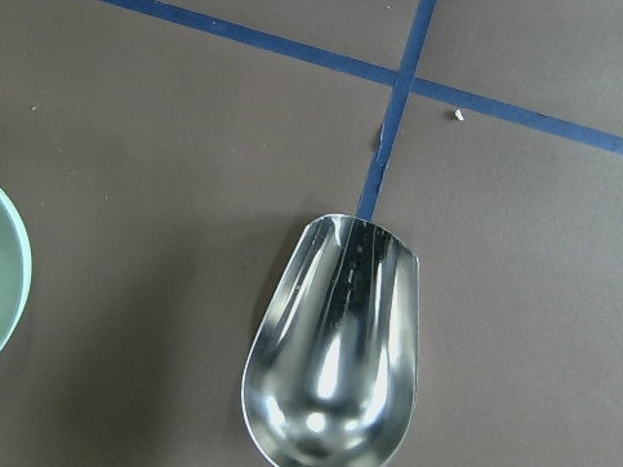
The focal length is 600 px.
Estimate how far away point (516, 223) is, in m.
0.371
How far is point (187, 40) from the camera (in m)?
0.370
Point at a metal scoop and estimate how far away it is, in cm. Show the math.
Location: (330, 376)
Endpoints: (250, 350), (417, 358)
Size in pixels = √((417 − 250)² + (358 − 350)²) = 167 px
True size ≈ 9.8 cm
Depth = focal length × true size ÷ size in pixels = 600 × 9.8 ÷ 167 = 35.2 cm
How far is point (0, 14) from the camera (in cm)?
36.9
